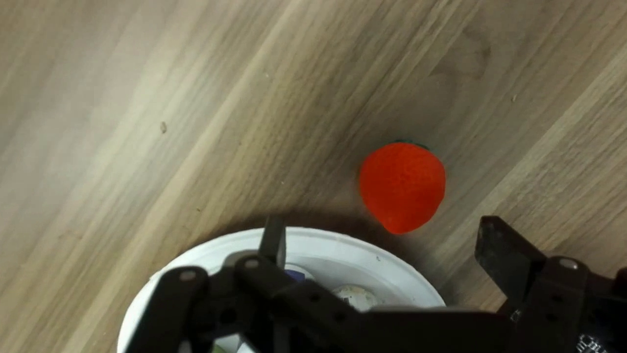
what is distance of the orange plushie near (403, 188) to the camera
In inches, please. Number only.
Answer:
6.8
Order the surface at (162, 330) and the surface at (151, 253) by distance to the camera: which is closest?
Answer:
surface at (162, 330)
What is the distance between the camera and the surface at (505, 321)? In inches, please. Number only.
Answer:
3.7
